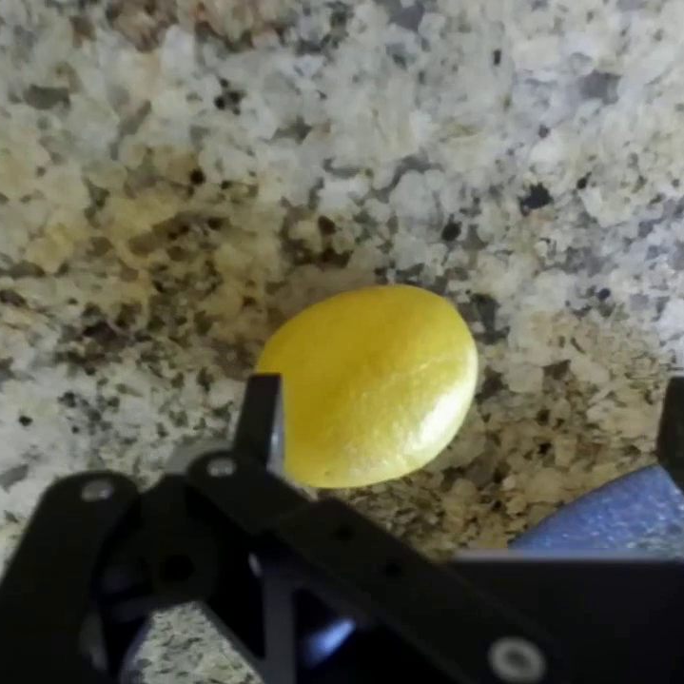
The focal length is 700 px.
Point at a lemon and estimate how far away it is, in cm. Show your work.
Position in the image: (372, 355)
Edges: (347, 292), (399, 476)
Size in the image = √((399 − 347)² + (476 − 292)²) = 191 px
Actual size ≈ 5.4 cm
Distance from the camera = focal length × actual size ÷ size in the image = 700 × 5.4 ÷ 191 = 19.8 cm
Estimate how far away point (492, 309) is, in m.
0.237
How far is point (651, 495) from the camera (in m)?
0.190
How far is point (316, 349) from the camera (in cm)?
18.7
